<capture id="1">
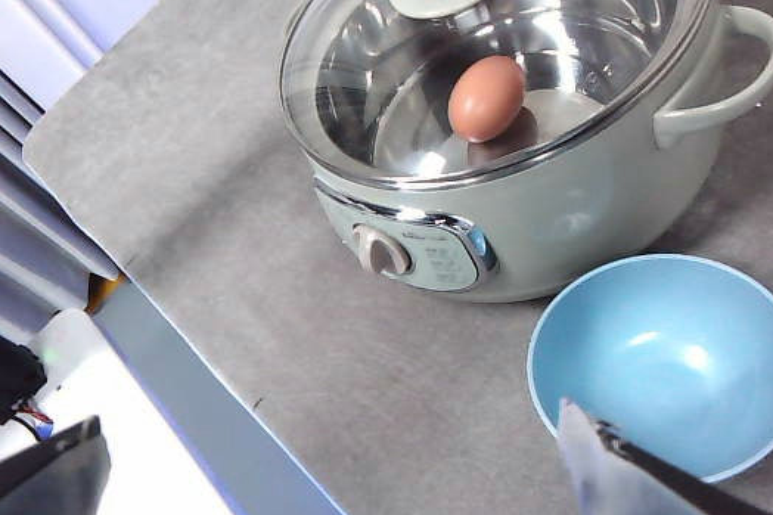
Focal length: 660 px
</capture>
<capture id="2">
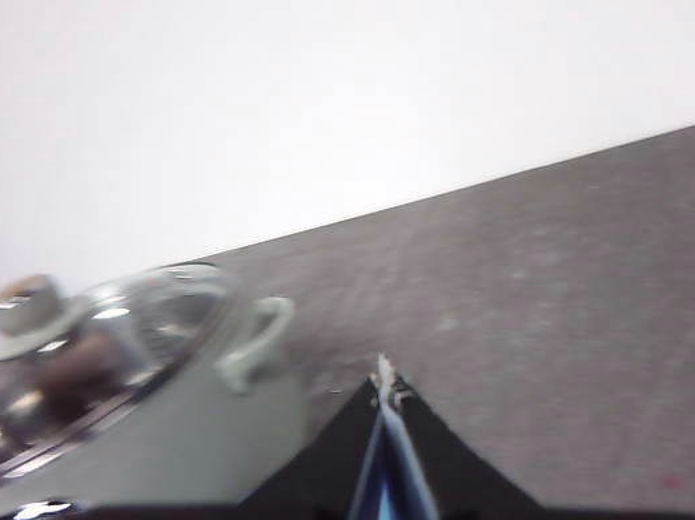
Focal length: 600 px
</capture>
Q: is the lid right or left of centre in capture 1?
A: right
